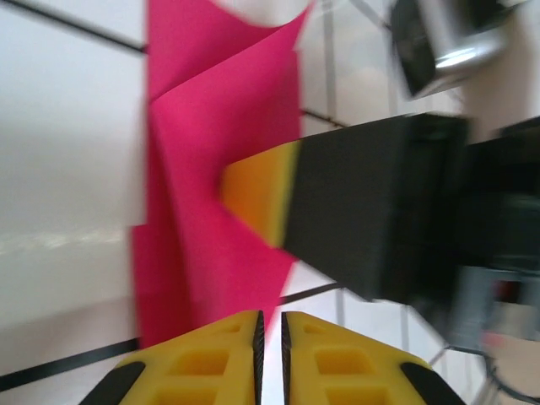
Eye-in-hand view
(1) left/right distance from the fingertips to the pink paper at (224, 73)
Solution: 0.021 m left to line up with the pink paper.
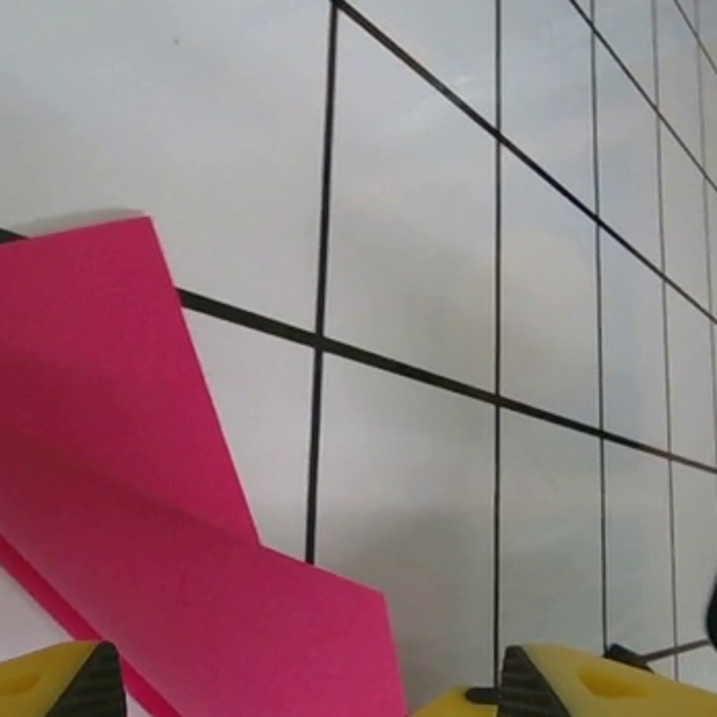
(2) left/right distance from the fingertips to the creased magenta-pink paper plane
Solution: 0.050 m left to line up with the creased magenta-pink paper plane.
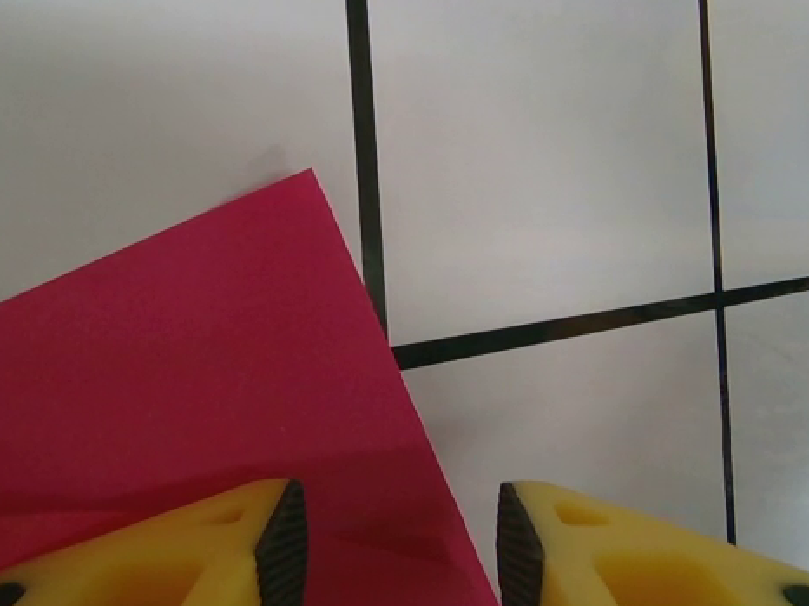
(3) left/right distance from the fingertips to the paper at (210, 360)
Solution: 0.025 m left to line up with the paper at (210, 360).
